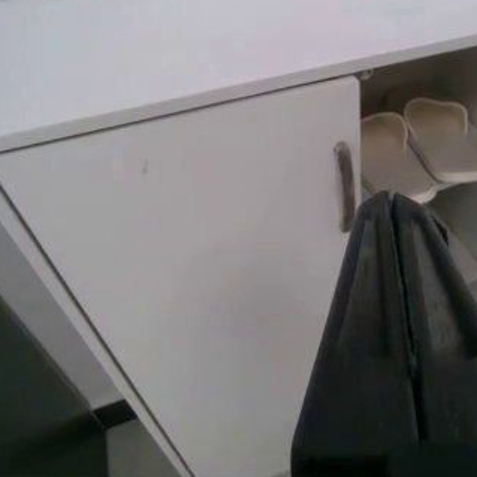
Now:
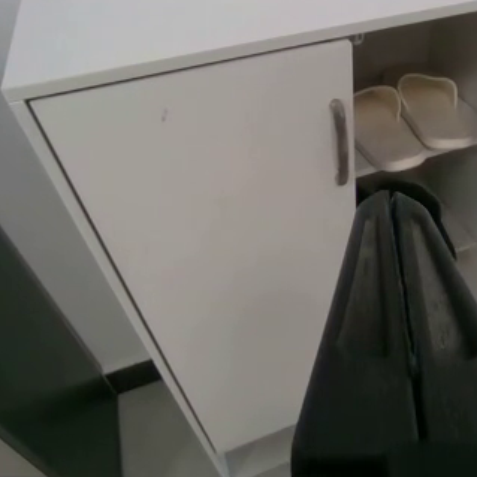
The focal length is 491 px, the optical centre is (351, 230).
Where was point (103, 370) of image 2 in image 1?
[91, 405]
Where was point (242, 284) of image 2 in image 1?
[237, 335]
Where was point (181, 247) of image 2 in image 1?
[168, 302]
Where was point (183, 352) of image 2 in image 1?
[172, 406]
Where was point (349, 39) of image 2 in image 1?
[355, 76]
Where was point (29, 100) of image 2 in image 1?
out of view
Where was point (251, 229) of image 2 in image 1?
[247, 279]
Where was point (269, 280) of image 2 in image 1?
[267, 329]
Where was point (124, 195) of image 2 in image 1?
[102, 252]
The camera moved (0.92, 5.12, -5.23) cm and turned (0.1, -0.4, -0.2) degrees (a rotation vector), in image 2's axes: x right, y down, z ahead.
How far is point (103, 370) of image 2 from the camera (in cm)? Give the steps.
Match in image 1: (91, 405)
Lens distortion: small
Corrected for the turn = (91, 405) rotated by (-0.1, 0.4, 0.2) degrees = (95, 404)
Parallax in y = 404 - 370 = 34 px
Pixels from centre = 404 - 230 = 174 px
Depth = (focal length × move down - pixels from centre × move ahead) / parallax = (491 × 5.12 - 174 × (-5.23)) / 34 = (2513.92 - (-910.02)) / 34 = 3423.94 / 34 = 100.7 cm
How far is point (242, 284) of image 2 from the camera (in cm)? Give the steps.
Match in image 1: (237, 335)
Lens distortion: small
Corrected for the turn = (237, 335) rotated by (-0.1, 0.4, 0.2) degrees = (240, 335)
Parallax in y = 335 - 284 = 51 px
Pixels from centre = 335 - 230 = 105 px
Depth = (focal length × move down - pixels from centre × move ahead) / parallax = (491 × 5.12 - 105 × (-5.23)) / 51 = (2513.92 - (-549.15)) / 51 = 3063.07 / 51 = 60.1 cm
